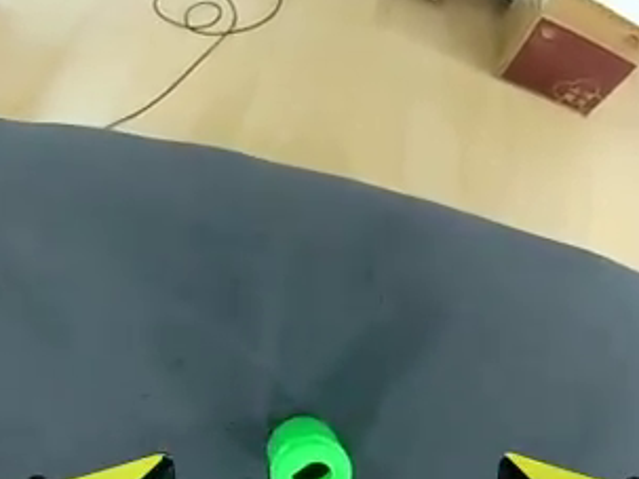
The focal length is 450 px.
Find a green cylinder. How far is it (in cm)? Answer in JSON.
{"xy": [308, 458], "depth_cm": 12.2}
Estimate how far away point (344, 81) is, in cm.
104.9
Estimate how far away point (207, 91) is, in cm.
100.4
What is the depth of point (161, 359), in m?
0.172
